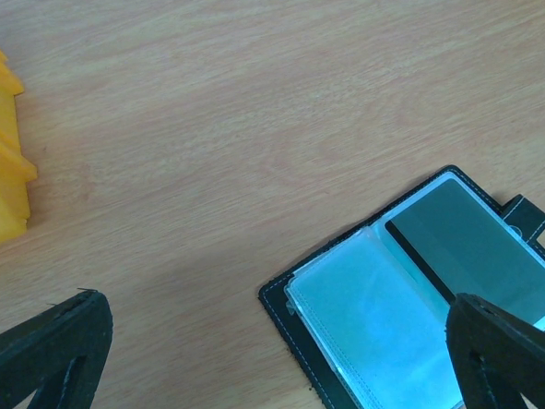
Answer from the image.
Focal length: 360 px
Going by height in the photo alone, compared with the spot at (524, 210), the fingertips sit lower.
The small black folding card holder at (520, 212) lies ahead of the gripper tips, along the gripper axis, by 11.4cm.
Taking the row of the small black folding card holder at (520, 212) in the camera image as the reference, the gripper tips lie below it.
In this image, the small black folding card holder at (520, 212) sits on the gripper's right.
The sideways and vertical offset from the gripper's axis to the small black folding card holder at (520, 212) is 14.1cm to the right and 3.4cm down.
